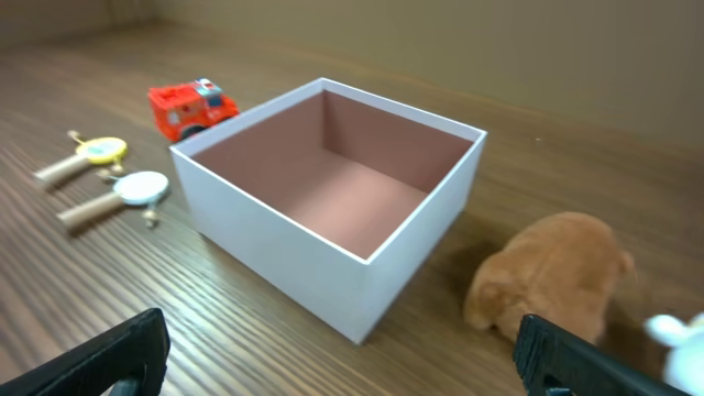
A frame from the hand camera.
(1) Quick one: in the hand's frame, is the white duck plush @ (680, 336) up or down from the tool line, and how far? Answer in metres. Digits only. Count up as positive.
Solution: -0.111
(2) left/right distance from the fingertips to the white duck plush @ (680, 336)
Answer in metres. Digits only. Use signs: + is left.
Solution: -0.219
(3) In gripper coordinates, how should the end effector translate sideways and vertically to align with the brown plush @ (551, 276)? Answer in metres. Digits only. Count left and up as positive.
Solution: [-0.122, -0.062]
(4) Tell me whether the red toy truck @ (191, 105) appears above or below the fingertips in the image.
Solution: above
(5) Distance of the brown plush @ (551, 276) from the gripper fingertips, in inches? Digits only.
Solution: 6.8
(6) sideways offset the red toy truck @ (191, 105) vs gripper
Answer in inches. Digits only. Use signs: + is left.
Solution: +7.2
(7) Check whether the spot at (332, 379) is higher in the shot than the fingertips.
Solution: no
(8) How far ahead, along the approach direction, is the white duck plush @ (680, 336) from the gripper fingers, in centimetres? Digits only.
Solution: 10.5
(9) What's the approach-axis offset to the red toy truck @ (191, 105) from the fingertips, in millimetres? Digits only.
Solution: 341
